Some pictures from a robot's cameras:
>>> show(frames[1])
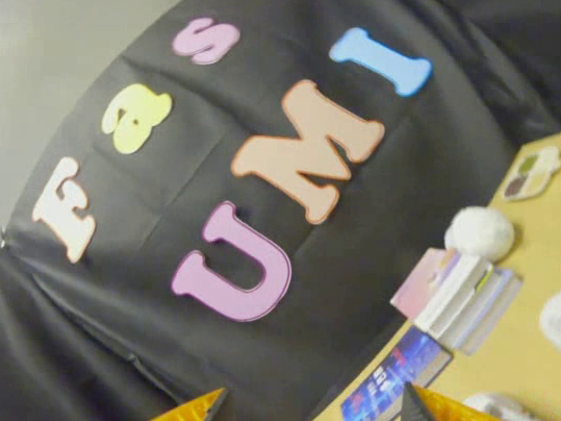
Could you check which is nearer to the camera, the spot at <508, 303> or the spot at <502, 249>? spot at <508, 303>
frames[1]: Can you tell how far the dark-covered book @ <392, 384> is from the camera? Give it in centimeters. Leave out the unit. 52.7
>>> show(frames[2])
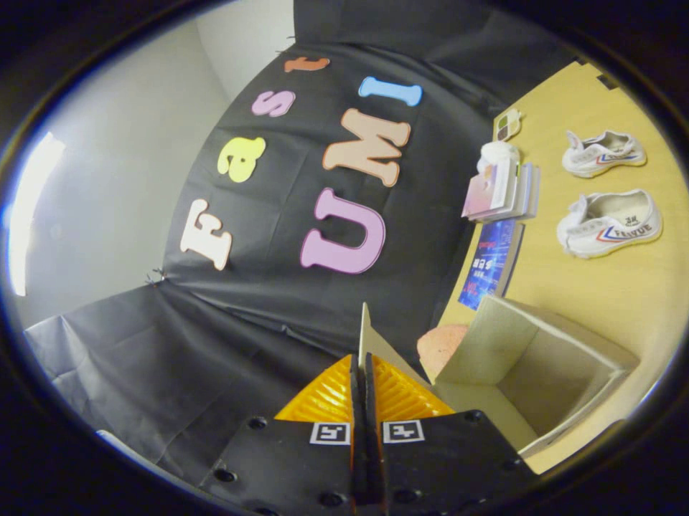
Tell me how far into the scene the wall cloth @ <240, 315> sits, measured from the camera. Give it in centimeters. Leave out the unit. 94.1
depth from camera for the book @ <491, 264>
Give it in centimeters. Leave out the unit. 52.6
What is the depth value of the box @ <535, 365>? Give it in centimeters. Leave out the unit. 27.3
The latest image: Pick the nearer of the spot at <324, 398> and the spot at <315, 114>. spot at <324, 398>
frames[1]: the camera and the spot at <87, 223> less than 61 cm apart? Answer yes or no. no
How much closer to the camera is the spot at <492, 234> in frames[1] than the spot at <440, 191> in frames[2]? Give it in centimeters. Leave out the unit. 31.4
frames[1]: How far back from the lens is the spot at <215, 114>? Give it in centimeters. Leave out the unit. 97.1
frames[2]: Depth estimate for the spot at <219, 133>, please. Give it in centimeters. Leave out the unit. 91.1
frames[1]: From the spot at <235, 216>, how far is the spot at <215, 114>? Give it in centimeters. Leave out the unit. 35.6
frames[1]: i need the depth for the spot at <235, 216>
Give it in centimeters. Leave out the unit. 93.7
